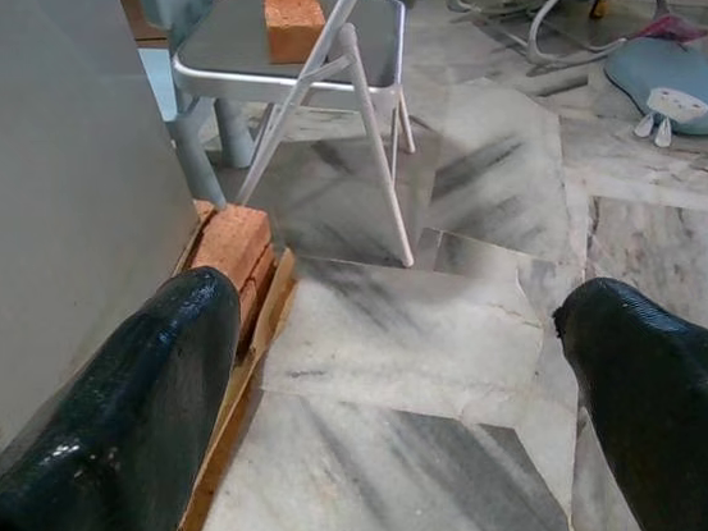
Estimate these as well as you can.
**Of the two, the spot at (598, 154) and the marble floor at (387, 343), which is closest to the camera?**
marble floor at (387, 343)

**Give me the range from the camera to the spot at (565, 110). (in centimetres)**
146.2

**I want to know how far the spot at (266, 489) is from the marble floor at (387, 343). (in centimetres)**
32.4

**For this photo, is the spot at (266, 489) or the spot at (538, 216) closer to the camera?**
spot at (266, 489)

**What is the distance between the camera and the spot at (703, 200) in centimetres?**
120.7

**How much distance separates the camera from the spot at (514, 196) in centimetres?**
122.5

